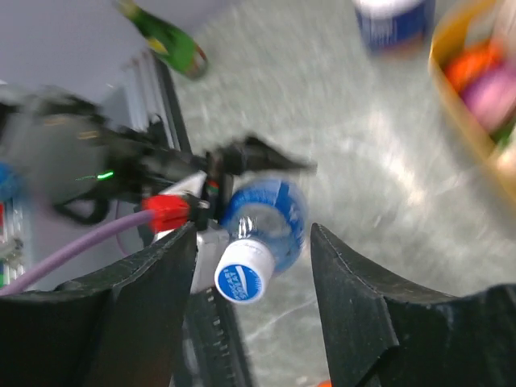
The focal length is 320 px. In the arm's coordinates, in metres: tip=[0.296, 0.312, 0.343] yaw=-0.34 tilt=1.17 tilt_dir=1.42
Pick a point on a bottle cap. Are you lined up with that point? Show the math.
Bottle cap: at (244, 270)
Where the gripper would land if lowered straight down: (362, 259)
Gap right in the image ≈ -0.017 m
Gap up in the image ≈ -0.018 m
Image right, in the arm's axes = (cos(yaw), sin(yaw)) = (cos(-0.34), sin(-0.34)) = (0.943, -0.333)
Image up, in the arm's axes = (-sin(yaw), cos(yaw)) = (0.333, 0.943)
Move = gap right × image right + gap up × image up = -0.017 × (0.943, -0.333) + (-0.018) × (0.333, 0.943) = (-0.022, -0.011) m
Target = tip + move = (0.296, 0.312) + (-0.022, -0.011) = (0.274, 0.301) m
Length of the move = √((-0.022)² + (-0.011)²) = 0.025 m
Lined up (within 0.02 m)? 0.025 ≥ 0.02, so no
